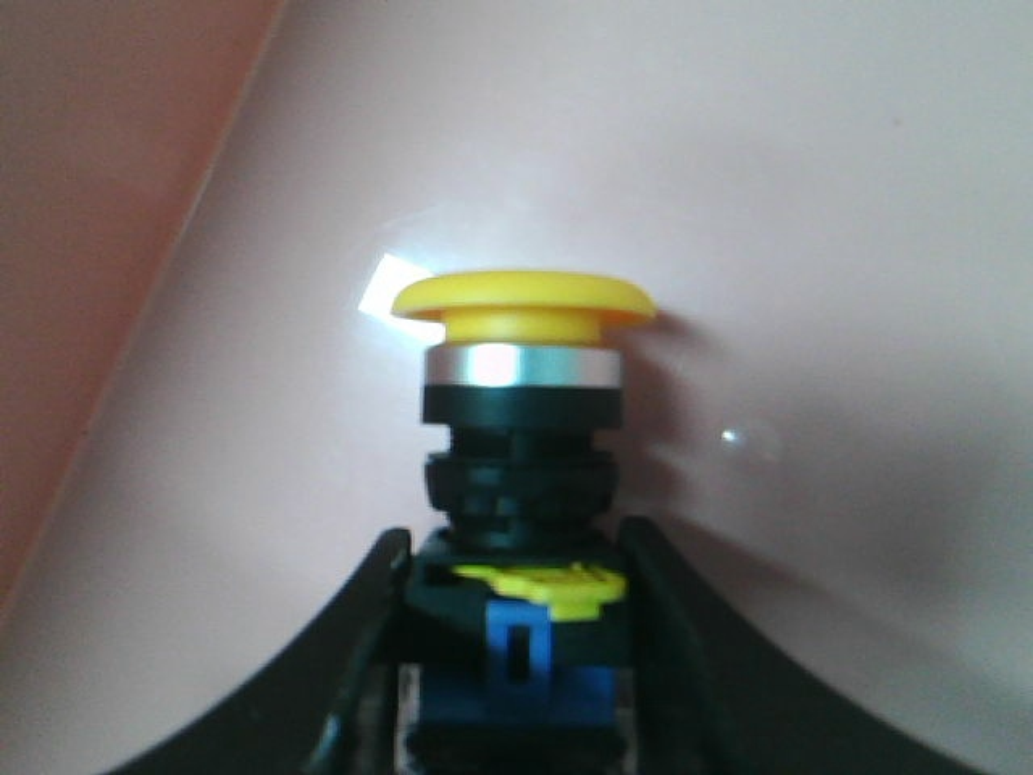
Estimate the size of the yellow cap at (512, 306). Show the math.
Actual size ≈ 3.6 cm
Opposite edges: (394, 303), (654, 310)
Apparent size = √((654 - 394)² + (310 - 303)²) = 260 px
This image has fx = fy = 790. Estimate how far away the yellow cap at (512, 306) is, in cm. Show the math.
Distance = focal length × actual size / apparent size = 790 × 3.6 / 260 = 10.9 cm
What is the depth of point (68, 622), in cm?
14.5
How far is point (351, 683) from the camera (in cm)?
7.5
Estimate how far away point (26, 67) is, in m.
0.105
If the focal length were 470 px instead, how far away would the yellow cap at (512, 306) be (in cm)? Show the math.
Distance = focal length × actual size / apparent size = 470 × 3.6 / 260 = 6.5 cm
